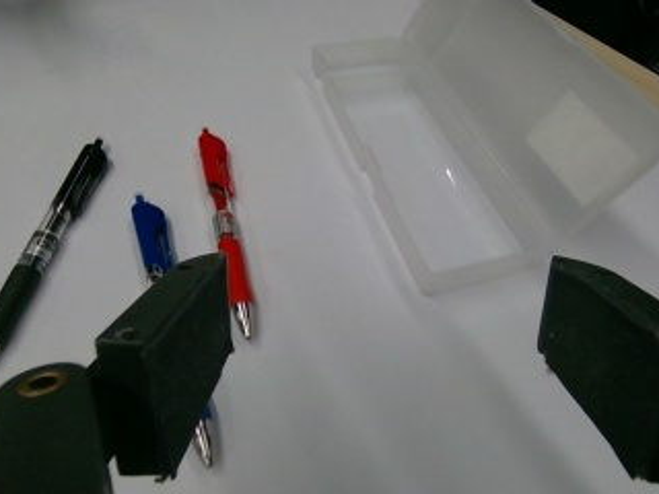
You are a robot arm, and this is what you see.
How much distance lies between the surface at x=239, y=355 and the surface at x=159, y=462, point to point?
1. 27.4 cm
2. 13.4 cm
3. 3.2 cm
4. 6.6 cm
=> 2
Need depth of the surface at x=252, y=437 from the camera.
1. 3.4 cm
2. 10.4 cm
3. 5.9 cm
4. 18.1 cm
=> 4
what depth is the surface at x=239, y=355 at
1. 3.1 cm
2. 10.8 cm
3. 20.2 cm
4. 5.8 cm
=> 3
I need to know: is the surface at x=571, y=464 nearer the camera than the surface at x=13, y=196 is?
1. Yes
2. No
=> 1
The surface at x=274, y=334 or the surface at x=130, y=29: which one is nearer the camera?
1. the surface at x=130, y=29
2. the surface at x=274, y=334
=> 2
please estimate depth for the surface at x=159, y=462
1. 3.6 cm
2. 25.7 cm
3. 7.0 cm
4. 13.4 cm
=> 3
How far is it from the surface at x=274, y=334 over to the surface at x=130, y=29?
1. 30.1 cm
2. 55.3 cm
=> 1
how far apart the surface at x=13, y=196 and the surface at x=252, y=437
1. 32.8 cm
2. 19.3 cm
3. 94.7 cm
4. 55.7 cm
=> 2
